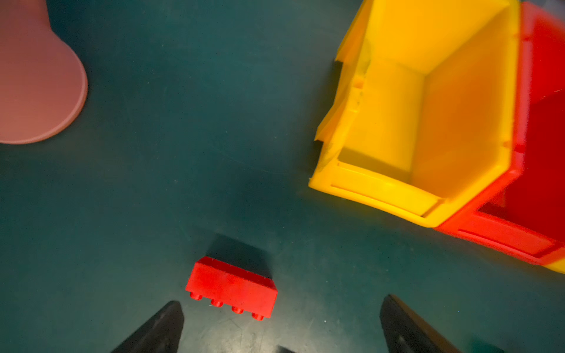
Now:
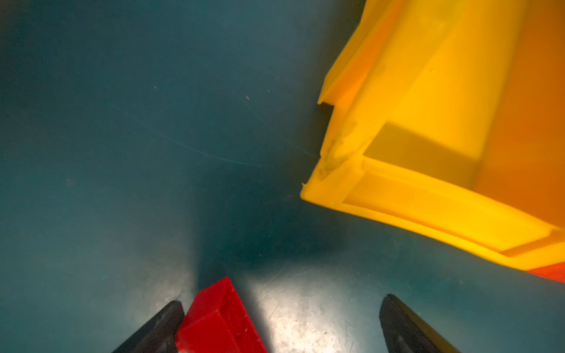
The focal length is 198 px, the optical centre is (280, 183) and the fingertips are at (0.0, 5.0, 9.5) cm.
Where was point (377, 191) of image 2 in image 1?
[347, 179]
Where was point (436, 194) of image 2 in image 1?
[375, 178]
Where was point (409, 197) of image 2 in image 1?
[363, 183]
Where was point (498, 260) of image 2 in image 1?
[419, 221]
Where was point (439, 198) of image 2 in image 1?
[377, 180]
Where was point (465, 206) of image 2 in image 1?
[391, 184]
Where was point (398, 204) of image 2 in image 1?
[358, 186]
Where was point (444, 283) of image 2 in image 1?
[401, 250]
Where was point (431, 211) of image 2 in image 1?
[375, 188]
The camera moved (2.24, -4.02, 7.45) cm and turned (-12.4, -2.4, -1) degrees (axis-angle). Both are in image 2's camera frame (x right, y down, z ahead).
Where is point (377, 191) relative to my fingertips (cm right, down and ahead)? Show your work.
In image 1: (347, 179)
Lens distortion: small
Corrected for the turn = (347, 179) rotated by (12.4, 2.4, 1) degrees = (359, 136)
Shift in y = 136 - 191 = -55 px
Pixels from centre = 136 - 183 = -47 px
Depth = (focal length * move down - pixels from centre * move ahead) / shift = (198 * (-4.02) - (-47) * 7.45) / (-55) = (-795.96 - (-350.15)) / (-55) = -445.81 / (-55) = 8.1 cm
Right of the camera = (x - centre x) * depth / focal length = (377 - 280) * 8.1 / 198 = 4.0 cm
Down from the camera = (y - centre y) * depth / focal length = (191 - 183) * 8.1 / 198 = 0.3 cm
From the fingertips = (right, down, depth) - fingertips = (4.0, 0.3, 8.1) - (0.0, 5.0, 9.5) = (4.0, -4.7, -1.4) cm
Would the fingertips close on that exact spot? no
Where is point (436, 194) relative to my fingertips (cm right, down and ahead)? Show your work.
In image 1: (375, 178)
Lens distortion: small
Corrected for the turn = (375, 178) rotated by (12.4, 2.4, 1) degrees = (389, 135)
Shift in y = 135 - 194 = -59 px
Pixels from centre = 135 - 183 = -48 px
Depth = (focal length * move down - pixels from centre * move ahead) / shift = (198 * (-4.02) - (-48) * 7.45) / (-59) = (-795.96 - (-357.6)) / (-59) = -438.36 / (-59) = 7.4 cm
Right of the camera = (x - centre x) * depth / focal length = (436 - 280) * 7.4 / 198 = 5.8 cm
Down from the camera = (y - centre y) * depth / focal length = (194 - 183) * 7.4 / 198 = 0.4 cm
From the fingertips = (right, down, depth) - fingertips = (5.8, 0.4, 7.4) - (0.0, 5.0, 9.5) = (5.8, -4.6, -2.1) cm
Would the fingertips close on that exact spot? no
